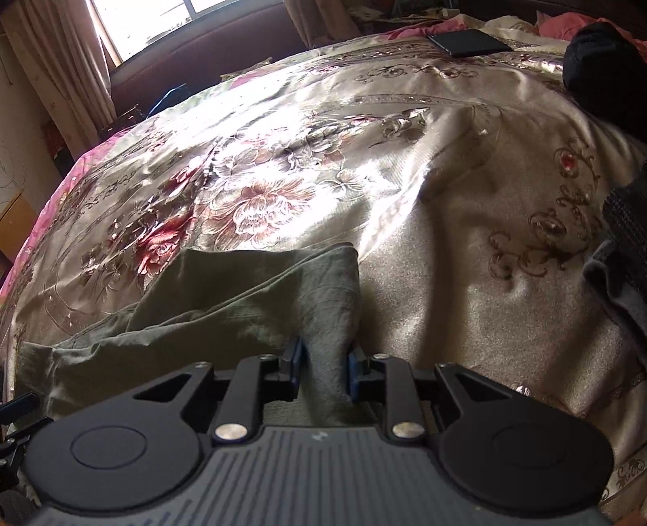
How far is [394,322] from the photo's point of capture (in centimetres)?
16.0

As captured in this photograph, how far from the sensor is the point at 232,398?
0.07 meters

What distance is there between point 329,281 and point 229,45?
208.4 centimetres

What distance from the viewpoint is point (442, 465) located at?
0.04 metres

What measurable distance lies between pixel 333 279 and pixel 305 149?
23.0 centimetres

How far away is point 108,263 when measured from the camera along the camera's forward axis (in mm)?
318

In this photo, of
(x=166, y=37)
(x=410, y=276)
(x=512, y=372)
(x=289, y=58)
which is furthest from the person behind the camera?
(x=166, y=37)

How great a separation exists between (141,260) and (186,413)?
28.4 centimetres

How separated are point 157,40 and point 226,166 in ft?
6.92

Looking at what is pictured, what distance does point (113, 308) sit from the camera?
25.8cm

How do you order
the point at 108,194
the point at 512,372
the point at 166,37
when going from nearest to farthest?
the point at 512,372, the point at 108,194, the point at 166,37

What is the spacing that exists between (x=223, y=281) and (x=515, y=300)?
7.33 inches

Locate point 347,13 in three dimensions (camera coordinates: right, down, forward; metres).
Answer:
(0.177, -1.570, 1.339)

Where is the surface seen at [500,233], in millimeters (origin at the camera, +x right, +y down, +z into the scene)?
(127, -26, 184)

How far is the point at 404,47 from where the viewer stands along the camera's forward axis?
575mm

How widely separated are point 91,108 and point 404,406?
2.47 metres

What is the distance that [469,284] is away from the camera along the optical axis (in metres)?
0.17

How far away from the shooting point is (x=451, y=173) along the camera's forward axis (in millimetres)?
213

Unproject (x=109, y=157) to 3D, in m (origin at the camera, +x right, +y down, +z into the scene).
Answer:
(-0.695, -0.377, 0.774)

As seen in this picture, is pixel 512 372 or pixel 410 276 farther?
pixel 410 276

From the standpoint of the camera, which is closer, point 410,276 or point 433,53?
point 410,276

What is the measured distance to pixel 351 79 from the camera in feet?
1.51

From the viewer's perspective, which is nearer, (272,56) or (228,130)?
(228,130)
